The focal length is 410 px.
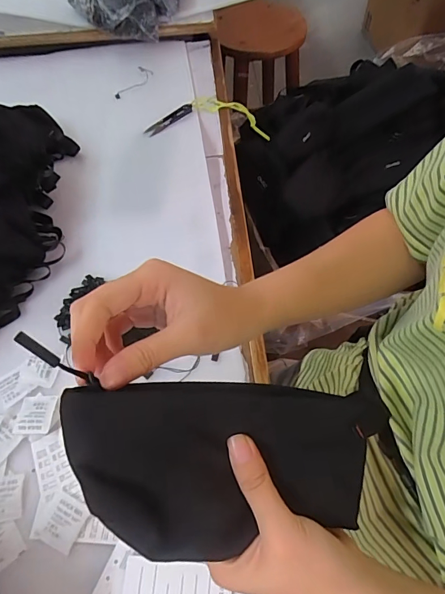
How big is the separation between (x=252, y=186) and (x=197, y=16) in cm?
32.9

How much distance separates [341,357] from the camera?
0.46 metres

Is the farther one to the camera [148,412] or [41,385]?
[41,385]

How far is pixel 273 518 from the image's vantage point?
0.22m

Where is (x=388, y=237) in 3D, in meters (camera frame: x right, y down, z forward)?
(0.145, -0.052, 0.355)

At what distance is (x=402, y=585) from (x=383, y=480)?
76 millimetres

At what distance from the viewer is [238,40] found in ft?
3.59

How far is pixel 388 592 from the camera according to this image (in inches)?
9.16

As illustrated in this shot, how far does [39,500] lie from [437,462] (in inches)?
13.60

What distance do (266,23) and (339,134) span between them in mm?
537

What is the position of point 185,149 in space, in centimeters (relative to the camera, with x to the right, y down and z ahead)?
(-5.8, -22.8, 63.1)

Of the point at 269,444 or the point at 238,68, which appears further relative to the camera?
the point at 238,68

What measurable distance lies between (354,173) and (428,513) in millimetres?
699

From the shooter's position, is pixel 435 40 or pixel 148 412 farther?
pixel 435 40

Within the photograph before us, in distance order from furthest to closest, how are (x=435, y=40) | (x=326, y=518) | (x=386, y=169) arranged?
(x=435, y=40) > (x=386, y=169) > (x=326, y=518)

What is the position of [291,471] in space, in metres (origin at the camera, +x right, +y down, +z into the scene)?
(0.042, 0.105, 0.246)

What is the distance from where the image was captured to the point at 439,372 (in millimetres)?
273

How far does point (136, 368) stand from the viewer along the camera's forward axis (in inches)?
8.76

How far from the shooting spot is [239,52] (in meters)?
1.10

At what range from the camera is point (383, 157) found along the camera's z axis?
831 mm

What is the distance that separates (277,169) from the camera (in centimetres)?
80.2

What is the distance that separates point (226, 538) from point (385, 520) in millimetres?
147

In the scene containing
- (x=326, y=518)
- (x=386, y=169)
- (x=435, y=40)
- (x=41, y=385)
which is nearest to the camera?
(x=326, y=518)
